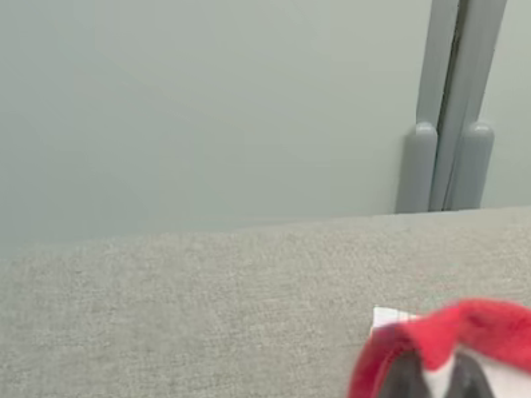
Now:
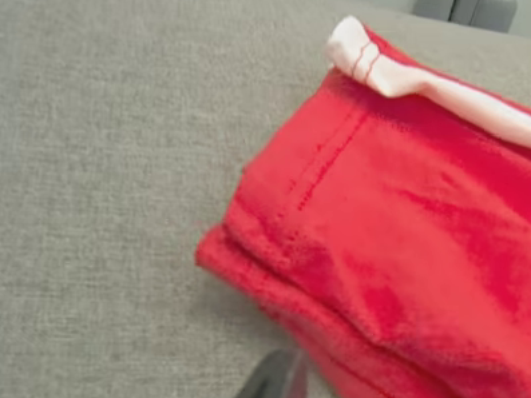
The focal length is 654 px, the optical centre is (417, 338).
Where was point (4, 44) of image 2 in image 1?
[117, 369]
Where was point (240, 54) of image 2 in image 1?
[297, 322]
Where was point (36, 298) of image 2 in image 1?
out of view
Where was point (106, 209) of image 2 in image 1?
out of view
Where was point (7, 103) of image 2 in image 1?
out of view
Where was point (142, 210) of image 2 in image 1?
out of view
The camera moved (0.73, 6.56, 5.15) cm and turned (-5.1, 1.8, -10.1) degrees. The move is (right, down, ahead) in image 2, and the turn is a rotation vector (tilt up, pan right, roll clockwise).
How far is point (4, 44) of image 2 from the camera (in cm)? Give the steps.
Match in image 1: (117, 369)
Lens distortion: too large to triangulate
Depth ≈ 21.5 cm
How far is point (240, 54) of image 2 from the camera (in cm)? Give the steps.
Match in image 1: (297, 322)
Lens distortion: small
With the camera's turn undone = (297, 322) rotated by (5.1, -1.8, 10.1) degrees = (285, 240)
Shift in y = 240 - 54 = 186 px
Pixels from centre = 240 - 338 = -98 px
Depth = (focal length * move down - pixels from centre * move ahead) / shift = (654 * 6.56 - (-98) * 5.15) / 186 = (4290.24 - (-504.7)) / 186 = 4794.94 / 186 = 25.8 cm
